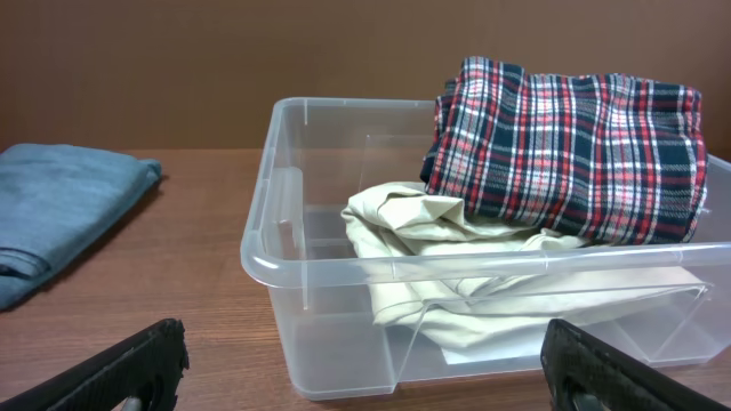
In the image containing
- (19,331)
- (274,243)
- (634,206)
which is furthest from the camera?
(19,331)

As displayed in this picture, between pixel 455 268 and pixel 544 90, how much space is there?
17.3cm

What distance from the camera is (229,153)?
1.907 ft

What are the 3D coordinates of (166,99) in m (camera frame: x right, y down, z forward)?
(-0.295, -0.157, 0.541)

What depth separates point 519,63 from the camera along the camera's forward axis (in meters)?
0.584

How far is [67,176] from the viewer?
1.293 ft

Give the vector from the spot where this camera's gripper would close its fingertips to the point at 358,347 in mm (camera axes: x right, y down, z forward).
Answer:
(-4, 47, 117)

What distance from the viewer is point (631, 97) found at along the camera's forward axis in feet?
0.888

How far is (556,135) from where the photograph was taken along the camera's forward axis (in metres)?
0.255

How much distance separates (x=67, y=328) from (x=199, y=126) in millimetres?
356

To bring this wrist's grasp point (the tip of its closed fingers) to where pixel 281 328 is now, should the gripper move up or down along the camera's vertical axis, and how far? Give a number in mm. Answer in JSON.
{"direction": "down", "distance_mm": 31}

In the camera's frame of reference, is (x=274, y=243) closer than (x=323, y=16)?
Yes

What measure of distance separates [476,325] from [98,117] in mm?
598

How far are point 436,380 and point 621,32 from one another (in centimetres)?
61.6

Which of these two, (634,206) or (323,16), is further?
(323,16)

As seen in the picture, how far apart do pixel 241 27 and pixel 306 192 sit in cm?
25.5

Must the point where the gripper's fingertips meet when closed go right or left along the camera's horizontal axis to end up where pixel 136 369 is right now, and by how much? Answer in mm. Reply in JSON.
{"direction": "left", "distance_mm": 47}

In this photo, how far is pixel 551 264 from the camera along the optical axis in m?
0.185

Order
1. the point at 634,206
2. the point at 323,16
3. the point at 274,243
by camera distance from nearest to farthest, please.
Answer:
the point at 274,243 → the point at 634,206 → the point at 323,16

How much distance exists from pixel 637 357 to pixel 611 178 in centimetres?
13.8

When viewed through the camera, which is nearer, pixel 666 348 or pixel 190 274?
pixel 666 348

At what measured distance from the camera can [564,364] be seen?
85 mm

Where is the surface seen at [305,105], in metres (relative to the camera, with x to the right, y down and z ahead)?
(-0.065, -0.106, 0.389)

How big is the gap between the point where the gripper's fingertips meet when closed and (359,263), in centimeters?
7.8

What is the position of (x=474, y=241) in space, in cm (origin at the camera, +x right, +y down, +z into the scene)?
(7.5, 2.4, 25.8)

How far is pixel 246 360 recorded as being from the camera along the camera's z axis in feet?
0.905

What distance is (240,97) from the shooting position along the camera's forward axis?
55.5 centimetres
